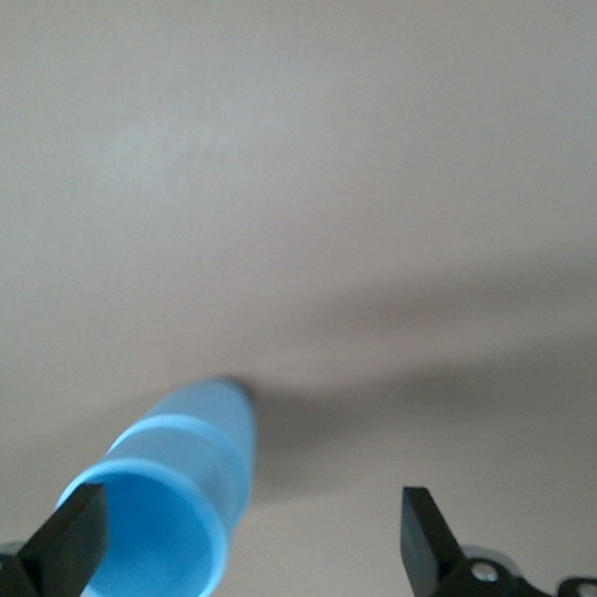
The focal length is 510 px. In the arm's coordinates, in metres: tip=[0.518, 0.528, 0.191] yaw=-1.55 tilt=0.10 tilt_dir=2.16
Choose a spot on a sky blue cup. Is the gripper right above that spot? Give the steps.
Sky blue cup: at (177, 473)
Where the gripper would land: (297, 353)
Error right in the picture ~ -0.035 m
Error up in the picture ~ -0.005 m
Picture right, in the arm's axes = (cos(yaw), sin(yaw)) = (cos(-1.55), sin(-1.55)) = (0.021, -1.000)
Picture up, in the arm's axes = (-sin(yaw), cos(yaw)) = (1.000, 0.021)
Move = error right * picture right + error up * picture up = -0.035 * (0.021, -1.000) + (-0.005) * (1.000, 0.021) = (-0.006, 0.035) m
New position = tip + move = (0.518, 0.528) + (-0.006, 0.035) = (0.512, 0.563) m
Length of the move = sqrt((-0.006)**2 + 0.035**2) = 0.036 m
Lined up (within 0.02 m)? 0.036 >= 0.02, so no
